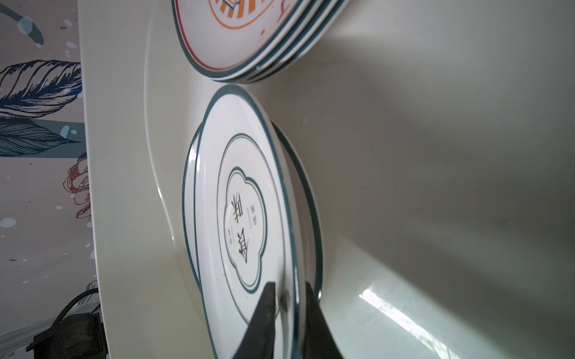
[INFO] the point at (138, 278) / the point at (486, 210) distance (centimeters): 29.4
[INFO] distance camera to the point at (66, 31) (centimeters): 42.6
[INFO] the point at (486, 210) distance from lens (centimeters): 7.3
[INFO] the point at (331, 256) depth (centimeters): 12.0
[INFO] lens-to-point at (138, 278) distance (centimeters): 22.2
